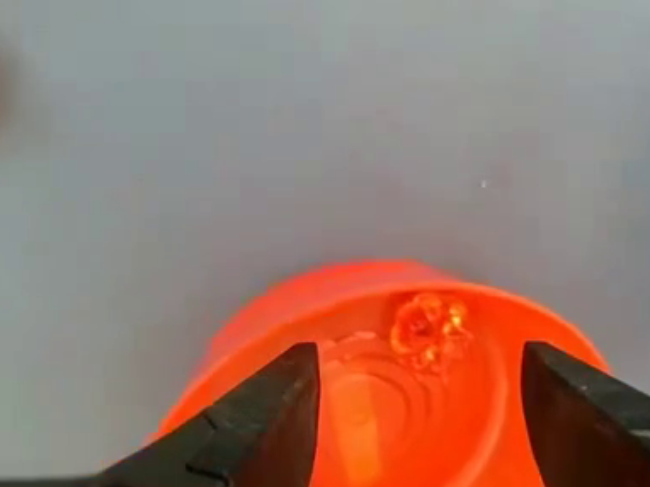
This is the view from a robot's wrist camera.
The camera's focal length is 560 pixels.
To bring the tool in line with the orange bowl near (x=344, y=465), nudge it left.
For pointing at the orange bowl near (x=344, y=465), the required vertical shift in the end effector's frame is down.
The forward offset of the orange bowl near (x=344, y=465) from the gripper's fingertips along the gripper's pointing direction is 3.6 centimetres.
